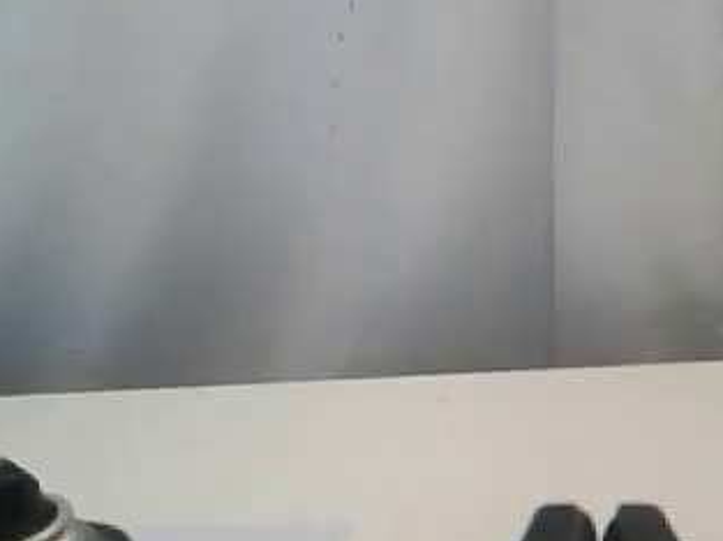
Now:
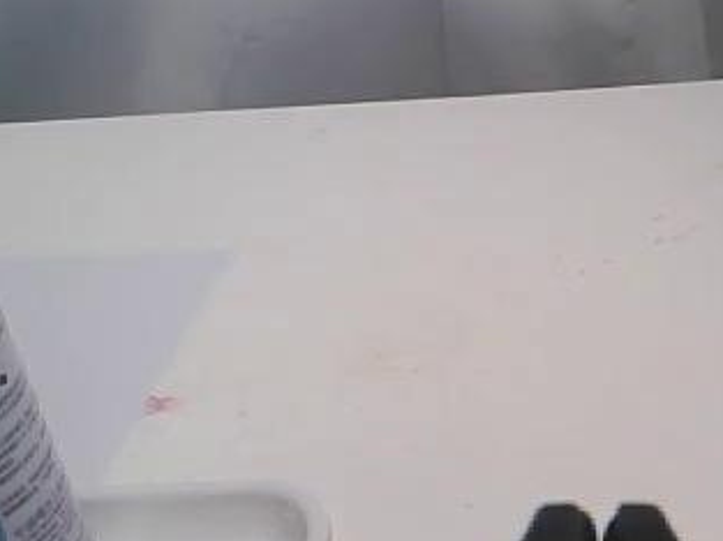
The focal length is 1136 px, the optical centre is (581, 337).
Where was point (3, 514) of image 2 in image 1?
out of view
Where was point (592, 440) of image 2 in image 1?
out of view
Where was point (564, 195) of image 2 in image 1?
[669, 473]
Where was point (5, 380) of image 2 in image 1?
out of view
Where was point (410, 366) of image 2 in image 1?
out of view
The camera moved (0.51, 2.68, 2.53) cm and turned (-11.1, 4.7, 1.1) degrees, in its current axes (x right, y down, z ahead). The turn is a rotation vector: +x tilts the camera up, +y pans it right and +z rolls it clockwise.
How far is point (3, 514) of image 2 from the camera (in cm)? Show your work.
Same point in image 1: out of view, so can't triangulate
Depth ≈ 30.5 cm
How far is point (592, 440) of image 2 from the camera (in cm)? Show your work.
Same point in image 1: out of view, so can't triangulate
Depth ≈ 41.6 cm
